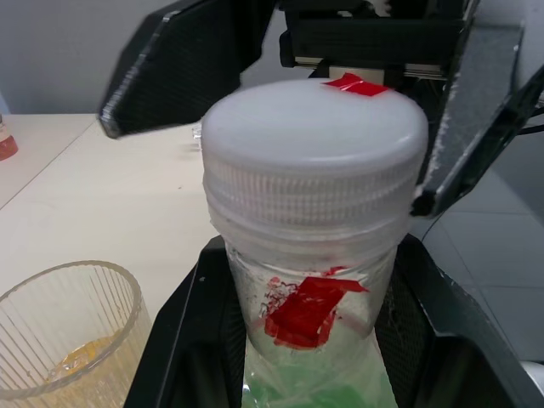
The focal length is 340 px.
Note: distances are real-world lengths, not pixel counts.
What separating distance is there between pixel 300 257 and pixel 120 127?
0.146 ft

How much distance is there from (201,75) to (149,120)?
0.021 metres

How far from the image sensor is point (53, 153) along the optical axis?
0.466 meters

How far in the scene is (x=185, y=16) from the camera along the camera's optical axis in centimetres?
7.4

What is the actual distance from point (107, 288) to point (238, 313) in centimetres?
14.0

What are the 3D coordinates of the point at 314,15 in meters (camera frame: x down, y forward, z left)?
(-0.059, 0.105, -0.014)

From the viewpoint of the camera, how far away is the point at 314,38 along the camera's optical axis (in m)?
0.108

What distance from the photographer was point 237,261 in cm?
6.1

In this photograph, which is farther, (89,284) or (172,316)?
(89,284)

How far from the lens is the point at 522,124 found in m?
0.062

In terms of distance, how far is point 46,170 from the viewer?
42.9cm

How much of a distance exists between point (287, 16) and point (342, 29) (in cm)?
2.0

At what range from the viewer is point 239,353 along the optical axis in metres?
0.065

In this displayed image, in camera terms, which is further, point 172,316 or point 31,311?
point 31,311

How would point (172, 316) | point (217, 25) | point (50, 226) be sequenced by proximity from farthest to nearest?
point (50, 226)
point (217, 25)
point (172, 316)

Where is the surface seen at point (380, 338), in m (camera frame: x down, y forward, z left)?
(0.030, 0.074, -0.024)

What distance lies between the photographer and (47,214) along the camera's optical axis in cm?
35.1

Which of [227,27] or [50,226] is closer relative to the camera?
[227,27]

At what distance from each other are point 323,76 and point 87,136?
0.498 m

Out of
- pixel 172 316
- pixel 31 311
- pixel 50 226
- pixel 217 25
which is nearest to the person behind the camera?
pixel 172 316

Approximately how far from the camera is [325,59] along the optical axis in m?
0.112

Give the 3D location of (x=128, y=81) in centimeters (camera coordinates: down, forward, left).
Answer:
(-2.4, 6.5, 2.8)

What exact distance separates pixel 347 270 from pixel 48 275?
6.71 inches
